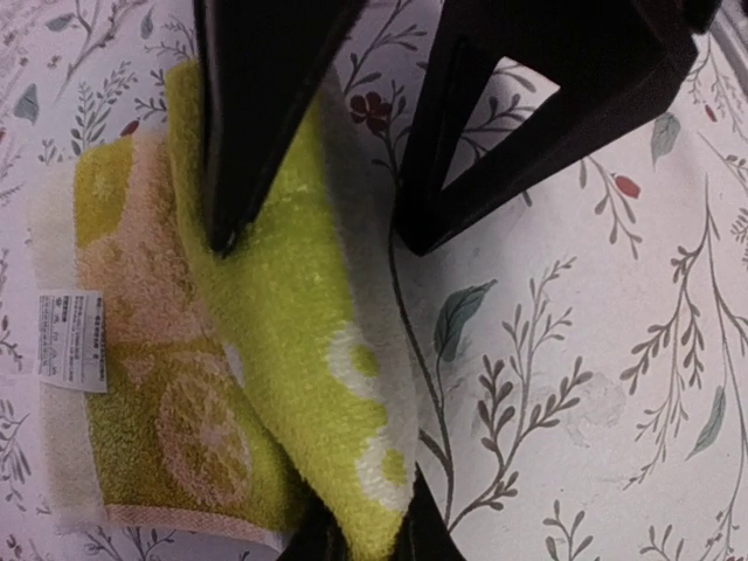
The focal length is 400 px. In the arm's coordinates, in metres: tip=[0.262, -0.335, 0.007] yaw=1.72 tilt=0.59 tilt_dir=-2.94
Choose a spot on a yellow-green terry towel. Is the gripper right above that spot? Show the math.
Yellow-green terry towel: pixel (258, 365)
Where the gripper would land: (372, 476)
Gap right in the picture ~ -0.020 m
Gap up in the picture ~ 0.031 m
Picture right, in the arm's axes = (cos(yaw), sin(yaw)) = (cos(1.72), sin(1.72)) = (-0.149, 0.989)
Picture up, in the arm's axes = (-sin(yaw), cos(yaw)) = (-0.989, -0.149)
Move = gap right * picture right + gap up * picture up = -0.020 * (-0.149, 0.989) + 0.031 * (-0.989, -0.149) = (-0.028, -0.024) m
Goal = tip + move = (0.262, -0.335) + (-0.028, -0.024) = (0.234, -0.359) m
Distance to move = sqrt((-0.028)**2 + (-0.024)**2) = 0.037 m
Lined up (within 0.02 m)? 0.037 >= 0.02, so no
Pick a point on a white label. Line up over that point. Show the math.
White label: pixel (71, 362)
Where the gripper would land: (372, 476)
Gap right in the picture ~ -0.095 m
Gap up in the picture ~ 0.024 m
Picture right, in the arm's axes = (cos(yaw), sin(yaw)) = (cos(1.72), sin(1.72)) = (-0.149, 0.989)
Picture up, in the arm's axes = (-sin(yaw), cos(yaw)) = (-0.989, -0.149)
Move = gap right * picture right + gap up * picture up = -0.095 * (-0.149, 0.989) + 0.024 * (-0.989, -0.149) = (-0.010, -0.098) m
Goal = tip + move = (0.262, -0.335) + (-0.010, -0.098) = (0.252, -0.433) m
Distance to move = sqrt((-0.010)**2 + (-0.098)**2) = 0.099 m
Already lined up (within 0.02 m)? 0.099 >= 0.02, so no
